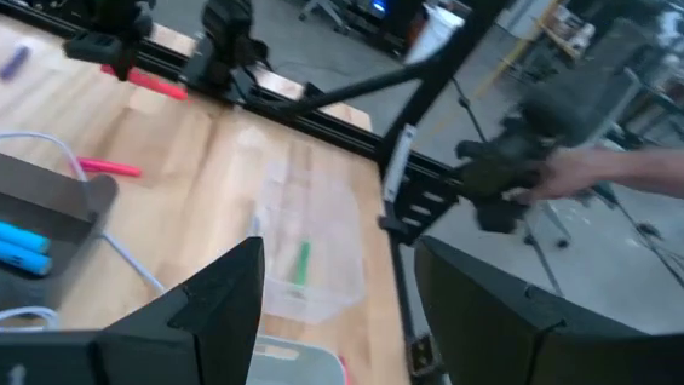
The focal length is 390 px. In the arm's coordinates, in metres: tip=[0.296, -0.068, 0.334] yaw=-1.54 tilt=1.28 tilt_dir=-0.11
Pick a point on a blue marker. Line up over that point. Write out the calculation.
Blue marker: at (9, 253)
Spot straight below the gripper: below the image
Gap right in the image ≈ -0.183 m
Gap up in the image ≈ 0.180 m
Image right, in the arm's axes = (cos(yaw), sin(yaw)) = (cos(-1.54), sin(-1.54)) = (0.031, -1.000)
Image up, in the arm's axes = (-sin(yaw), cos(yaw)) = (1.000, 0.031)
Move = gap right × image right + gap up × image up = -0.183 × (0.031, -1.000) + 0.180 × (1.000, 0.031) = (0.174, 0.189) m
New position = tip + move = (0.296, -0.068) + (0.174, 0.189) = (0.470, 0.121) m
Length of the move = √(0.174² + 0.189²) = 0.257 m
Lined up before moving (within 0.02 m)? 0.257 ≥ 0.02, so no
